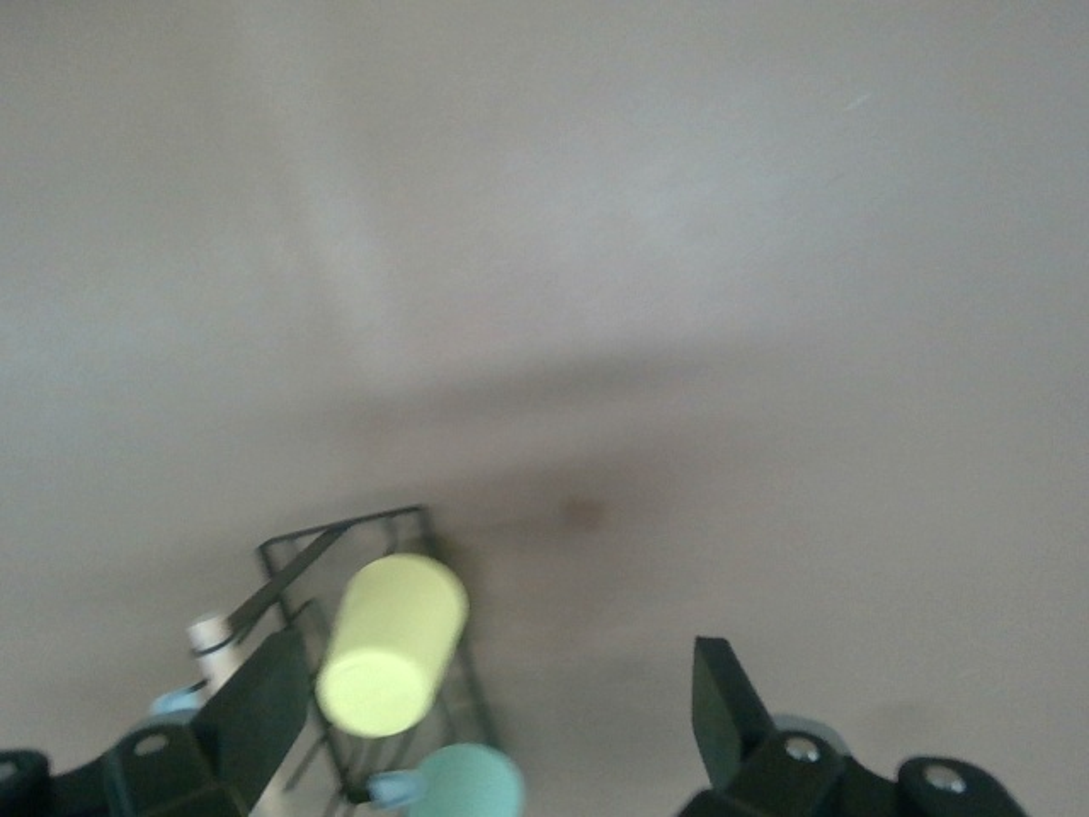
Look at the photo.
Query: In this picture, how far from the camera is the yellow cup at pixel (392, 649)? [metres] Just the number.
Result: 0.327
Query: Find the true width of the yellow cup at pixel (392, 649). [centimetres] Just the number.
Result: 6.5
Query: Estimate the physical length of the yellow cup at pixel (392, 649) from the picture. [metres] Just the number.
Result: 0.110
